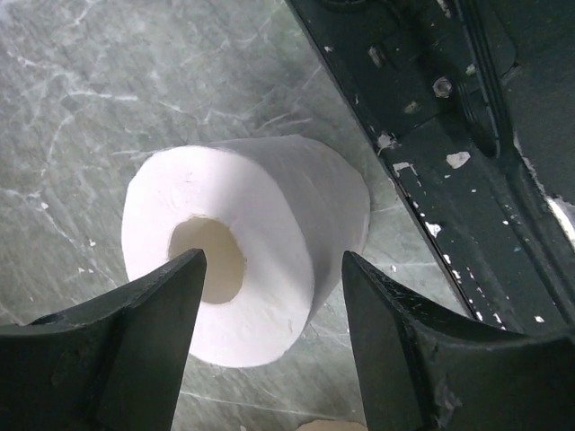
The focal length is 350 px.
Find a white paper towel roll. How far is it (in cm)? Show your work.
Position in the image: (243, 243)
Edge pixels: (143, 164), (326, 298)
Size in the image = √((326 - 143)² + (298 - 164)²) = 227 px
Actual size ≈ 10.0 cm
Depth = focal length · actual size / size in the image = 350 · 10.0 / 227 = 15.4 cm
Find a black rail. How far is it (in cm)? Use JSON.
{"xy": [450, 116], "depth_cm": 19.0}
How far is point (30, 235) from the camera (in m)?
0.388
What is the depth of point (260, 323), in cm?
15.0
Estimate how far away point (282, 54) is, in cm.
22.2
